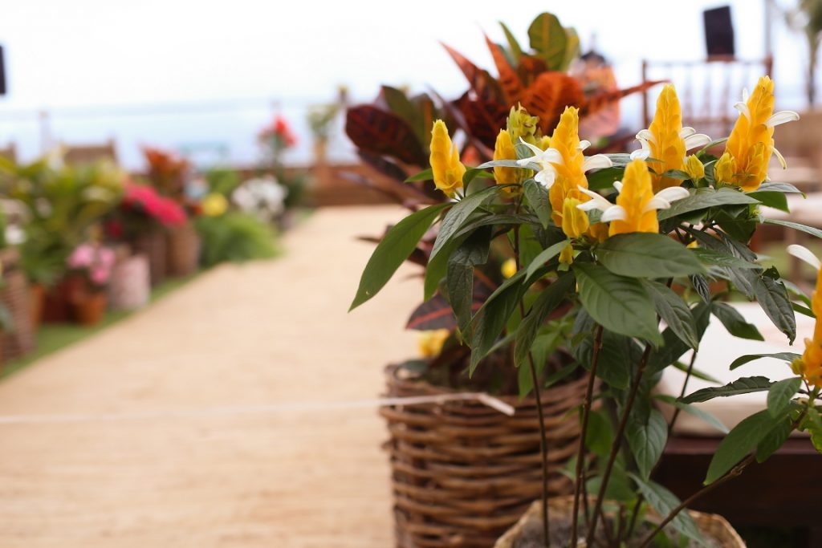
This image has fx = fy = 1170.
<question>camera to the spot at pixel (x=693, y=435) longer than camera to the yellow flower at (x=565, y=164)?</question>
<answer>yes</answer>
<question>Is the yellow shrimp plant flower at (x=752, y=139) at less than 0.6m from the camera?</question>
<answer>no</answer>
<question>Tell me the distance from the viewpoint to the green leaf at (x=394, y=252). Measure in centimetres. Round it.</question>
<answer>106cm</answer>
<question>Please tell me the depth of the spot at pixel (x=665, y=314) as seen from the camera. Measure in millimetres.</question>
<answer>993mm</answer>
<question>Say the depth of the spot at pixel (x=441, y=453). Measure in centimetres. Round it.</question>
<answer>139cm</answer>
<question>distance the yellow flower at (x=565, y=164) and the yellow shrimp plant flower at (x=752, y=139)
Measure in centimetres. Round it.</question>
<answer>17cm</answer>
